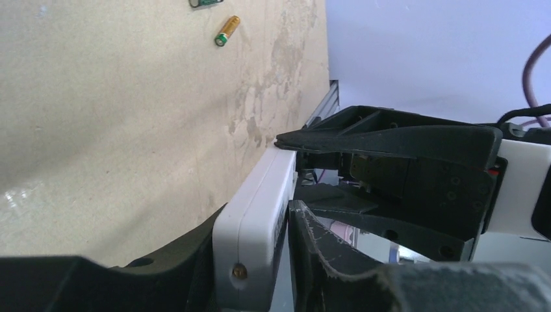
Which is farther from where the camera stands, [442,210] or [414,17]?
[414,17]

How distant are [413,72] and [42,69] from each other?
0.701 m

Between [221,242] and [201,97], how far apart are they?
8.15 inches

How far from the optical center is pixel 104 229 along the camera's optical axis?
18.9 centimetres

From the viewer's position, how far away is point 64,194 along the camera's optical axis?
16.3 cm

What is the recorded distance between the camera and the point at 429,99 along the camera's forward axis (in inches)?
26.84

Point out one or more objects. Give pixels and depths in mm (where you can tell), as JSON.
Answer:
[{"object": "table", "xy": [97, 130], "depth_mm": 178}, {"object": "gold battery", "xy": [227, 30], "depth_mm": 285}, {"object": "dark battery", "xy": [205, 3]}]

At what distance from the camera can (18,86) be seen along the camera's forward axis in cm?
14.0

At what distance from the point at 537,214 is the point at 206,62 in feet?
0.900

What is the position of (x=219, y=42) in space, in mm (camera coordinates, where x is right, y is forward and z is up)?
(-60, 278, 116)

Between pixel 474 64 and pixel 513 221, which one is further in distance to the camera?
pixel 474 64

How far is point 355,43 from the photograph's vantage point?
680 mm

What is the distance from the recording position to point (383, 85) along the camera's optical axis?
70.8cm

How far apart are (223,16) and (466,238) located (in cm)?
28.6

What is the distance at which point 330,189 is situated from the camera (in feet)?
0.676

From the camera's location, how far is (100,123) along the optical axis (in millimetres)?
180

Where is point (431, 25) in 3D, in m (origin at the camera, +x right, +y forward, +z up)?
(0.329, 0.598, 0.289)

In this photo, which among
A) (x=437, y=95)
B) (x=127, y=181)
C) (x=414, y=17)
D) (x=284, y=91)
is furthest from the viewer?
(x=437, y=95)
